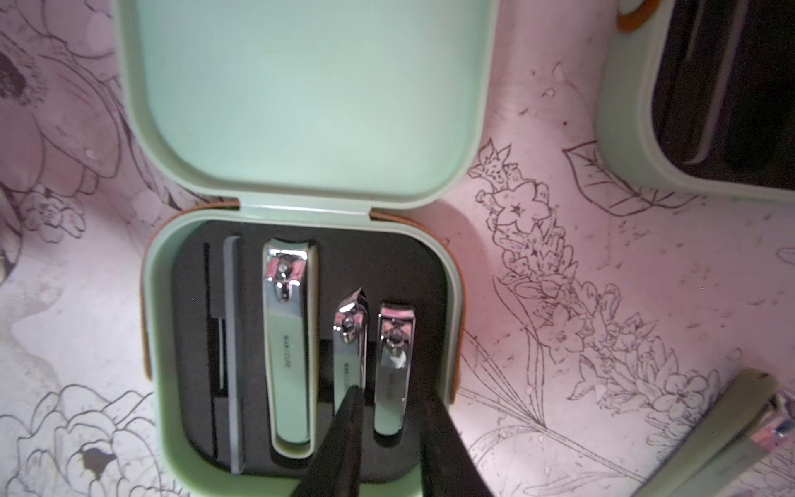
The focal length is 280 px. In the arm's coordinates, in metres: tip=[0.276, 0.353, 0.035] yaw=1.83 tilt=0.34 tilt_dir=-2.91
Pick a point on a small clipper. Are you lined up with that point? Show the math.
Small clipper: pixel (396, 316)
Spot straight below the gripper: (392, 381)
Gap right in the image ≈ 0.000 m
Gap up in the image ≈ 0.025 m
Image right, in the arm's axes = (cos(yaw), sin(yaw)) = (cos(1.83), sin(1.83)) = (-0.256, 0.967)
Image up, in the arm's axes = (-sin(yaw), cos(yaw)) = (-0.967, -0.256)
Move = gap right × image right + gap up × image up = 0.000 × (-0.256, 0.967) + 0.025 × (-0.967, -0.256) = (-0.024, -0.006) m
Goal = tip + move = (0.276, 0.353) + (-0.024, -0.006) = (0.252, 0.347) m
Distance to move = √((-0.024)² + (-0.006)²) = 0.025 m
Lined up (within 0.02 m)? 0.025 ≥ 0.02, so no
